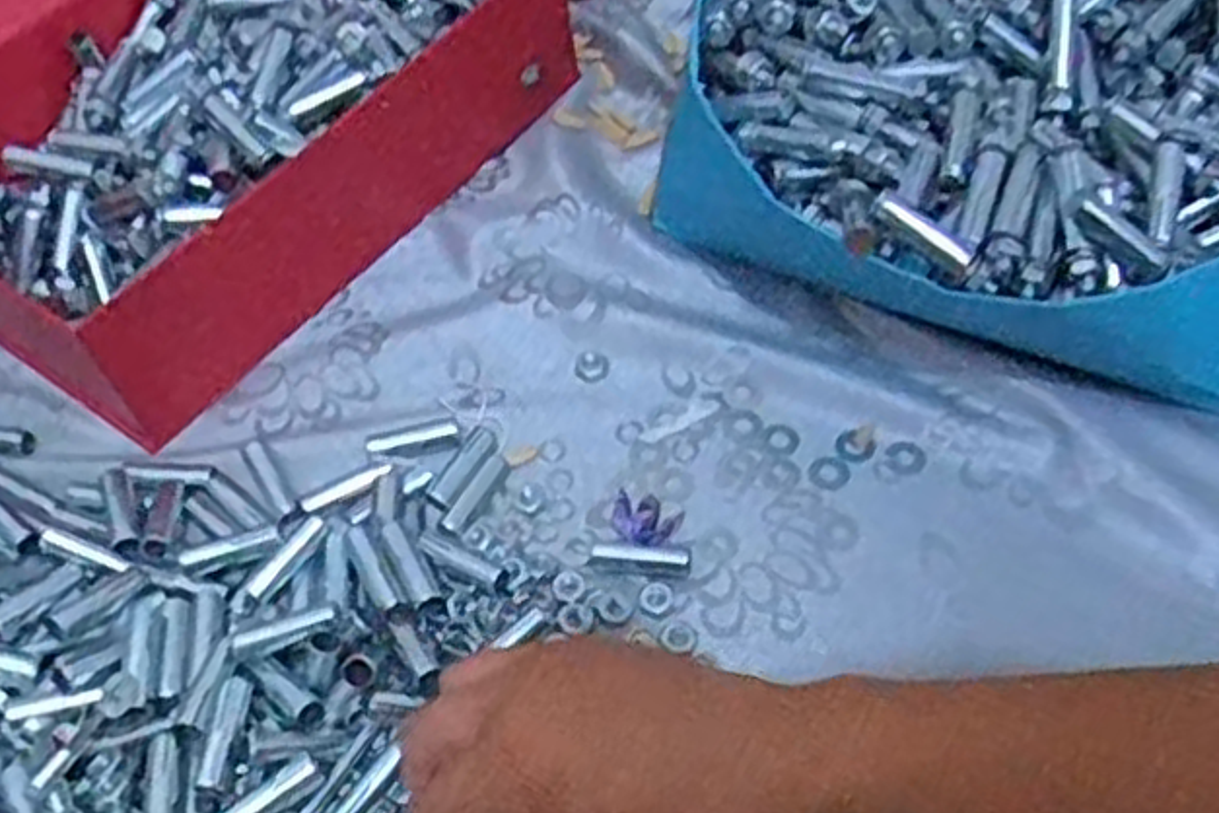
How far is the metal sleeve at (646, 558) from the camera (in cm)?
46.0
